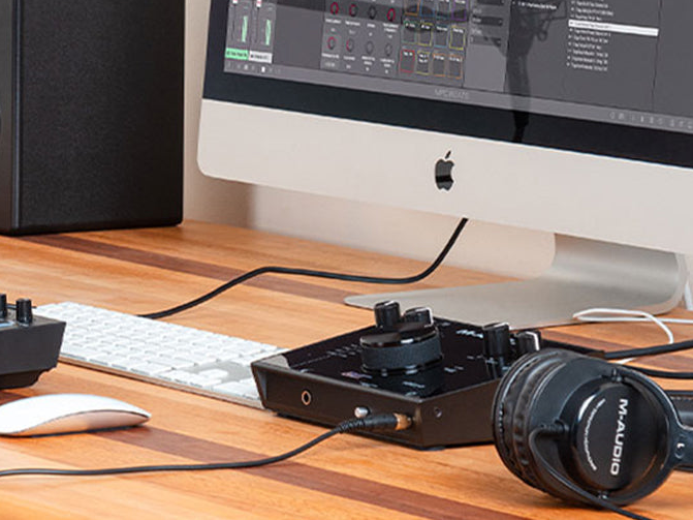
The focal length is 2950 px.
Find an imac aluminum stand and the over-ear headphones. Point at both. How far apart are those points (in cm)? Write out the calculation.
Imac aluminum stand: at (560, 286), depth ≈ 218.3 cm
Over-ear headphones: at (634, 432), depth ≈ 165.0 cm
Gap across the image ≈ 4.0 cm
Depth gap = 218.3 - 165.0 = 53.3 cm
Distance = √(gap across the image² + depth gap²) = √(4.0² + 53.3²) = 53.4 cm
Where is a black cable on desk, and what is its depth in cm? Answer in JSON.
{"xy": [196, 467], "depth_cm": 169.9}
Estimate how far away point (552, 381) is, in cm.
163.8
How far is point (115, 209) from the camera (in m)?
2.45
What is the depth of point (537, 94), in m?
2.09
